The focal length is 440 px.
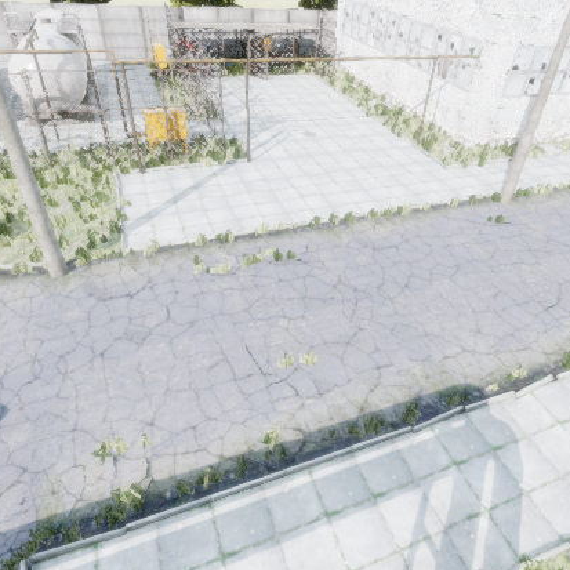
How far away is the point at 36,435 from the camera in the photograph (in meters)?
9.87

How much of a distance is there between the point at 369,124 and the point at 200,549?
23495mm

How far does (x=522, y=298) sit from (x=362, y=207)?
705 cm

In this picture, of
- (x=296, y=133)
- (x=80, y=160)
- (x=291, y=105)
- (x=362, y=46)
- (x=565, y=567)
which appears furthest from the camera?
(x=362, y=46)

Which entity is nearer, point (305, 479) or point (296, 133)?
point (305, 479)

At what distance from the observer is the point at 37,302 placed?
1303cm

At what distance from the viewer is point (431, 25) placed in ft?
78.9

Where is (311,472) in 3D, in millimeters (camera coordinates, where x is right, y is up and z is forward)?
(572, -3835, 9253)

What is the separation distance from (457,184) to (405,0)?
14.0 m

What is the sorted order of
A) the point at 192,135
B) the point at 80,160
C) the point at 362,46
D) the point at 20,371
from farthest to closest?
1. the point at 362,46
2. the point at 192,135
3. the point at 80,160
4. the point at 20,371

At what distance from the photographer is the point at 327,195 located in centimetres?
1860

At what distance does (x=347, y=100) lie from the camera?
29330mm

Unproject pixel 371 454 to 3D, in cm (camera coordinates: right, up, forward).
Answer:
(190, -362, 956)

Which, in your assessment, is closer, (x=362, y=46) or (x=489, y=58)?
(x=489, y=58)

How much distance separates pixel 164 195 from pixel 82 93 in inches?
339

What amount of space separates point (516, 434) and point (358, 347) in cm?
425

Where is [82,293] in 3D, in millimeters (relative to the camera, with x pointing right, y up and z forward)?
(-5882, -204, 13391)

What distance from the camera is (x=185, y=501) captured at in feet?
28.9

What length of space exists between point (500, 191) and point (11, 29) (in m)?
25.2

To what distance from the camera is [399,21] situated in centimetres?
2675

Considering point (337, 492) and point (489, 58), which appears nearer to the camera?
point (337, 492)

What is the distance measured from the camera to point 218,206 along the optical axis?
17.6m

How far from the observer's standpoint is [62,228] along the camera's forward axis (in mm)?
15865
